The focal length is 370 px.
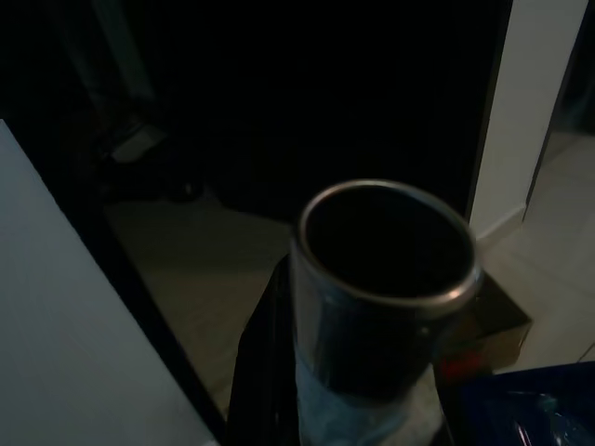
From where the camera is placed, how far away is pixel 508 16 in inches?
26.49

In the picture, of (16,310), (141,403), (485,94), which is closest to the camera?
(16,310)

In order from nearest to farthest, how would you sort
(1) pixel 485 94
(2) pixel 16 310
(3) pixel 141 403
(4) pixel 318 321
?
(4) pixel 318 321, (2) pixel 16 310, (3) pixel 141 403, (1) pixel 485 94

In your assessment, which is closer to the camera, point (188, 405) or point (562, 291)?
point (188, 405)

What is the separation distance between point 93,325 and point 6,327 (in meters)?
0.085

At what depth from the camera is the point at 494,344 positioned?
759 mm

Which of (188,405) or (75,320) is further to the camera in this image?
(188,405)

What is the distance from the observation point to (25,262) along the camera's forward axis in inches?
14.54

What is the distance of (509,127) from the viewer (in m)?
0.852

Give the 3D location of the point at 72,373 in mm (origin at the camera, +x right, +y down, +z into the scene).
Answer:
(-277, 181, 445)

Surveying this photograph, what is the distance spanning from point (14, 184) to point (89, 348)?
0.220m

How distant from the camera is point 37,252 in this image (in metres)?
0.372

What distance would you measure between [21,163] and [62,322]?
18.8 cm

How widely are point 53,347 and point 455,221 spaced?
489mm

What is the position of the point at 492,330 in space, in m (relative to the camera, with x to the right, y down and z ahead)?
(0.448, 0.247, 0.859)

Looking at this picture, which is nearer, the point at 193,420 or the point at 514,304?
the point at 193,420

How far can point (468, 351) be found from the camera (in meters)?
0.750

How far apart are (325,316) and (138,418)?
59.7 centimetres

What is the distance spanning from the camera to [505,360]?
2.650ft

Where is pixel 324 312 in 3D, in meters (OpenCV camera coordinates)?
(0.004, 0.015, 0.063)

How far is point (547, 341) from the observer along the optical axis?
2.774 feet

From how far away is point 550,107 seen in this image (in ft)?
3.067

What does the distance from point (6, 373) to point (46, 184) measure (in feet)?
0.712
